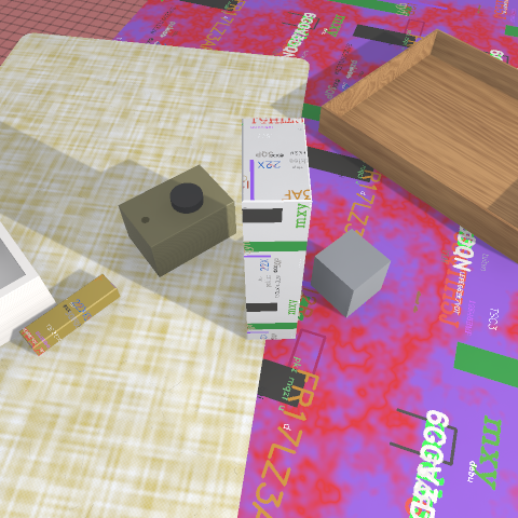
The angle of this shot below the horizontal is 55°.
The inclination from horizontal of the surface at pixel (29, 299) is 90°.
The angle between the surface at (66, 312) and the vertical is 90°.
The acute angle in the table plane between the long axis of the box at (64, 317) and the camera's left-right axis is 44°.
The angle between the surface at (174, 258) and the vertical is 0°.
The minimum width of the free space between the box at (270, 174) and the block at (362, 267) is 1.6 cm.
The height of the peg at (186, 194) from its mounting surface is 0.8 cm.
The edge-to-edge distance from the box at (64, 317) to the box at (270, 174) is 10.3 cm.
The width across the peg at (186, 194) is 2.7 cm.
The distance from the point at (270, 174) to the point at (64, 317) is 21.4 cm.
